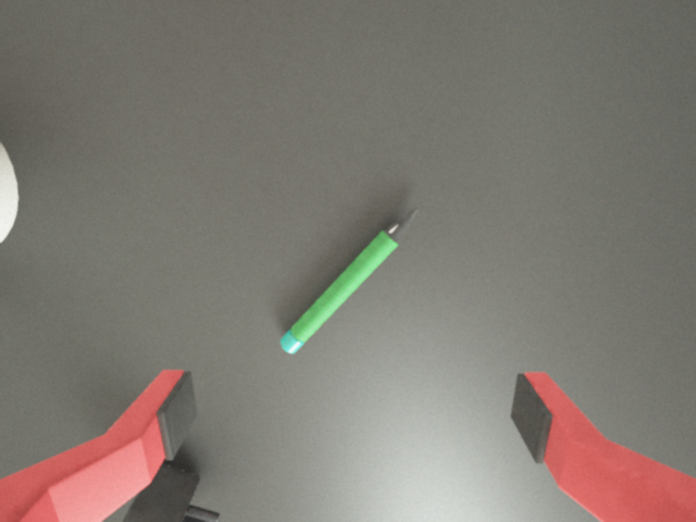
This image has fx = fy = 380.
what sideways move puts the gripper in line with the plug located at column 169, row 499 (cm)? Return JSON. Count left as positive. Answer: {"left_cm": 9.0}
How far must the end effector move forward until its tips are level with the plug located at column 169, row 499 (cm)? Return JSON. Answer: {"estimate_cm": 4.8}
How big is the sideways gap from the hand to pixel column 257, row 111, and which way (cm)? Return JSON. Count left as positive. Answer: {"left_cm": 3.8}
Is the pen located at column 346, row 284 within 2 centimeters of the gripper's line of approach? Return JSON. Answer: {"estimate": true}
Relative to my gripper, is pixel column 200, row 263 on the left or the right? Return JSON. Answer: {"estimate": "left"}
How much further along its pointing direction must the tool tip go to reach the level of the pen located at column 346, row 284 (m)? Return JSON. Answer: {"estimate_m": 0.063}
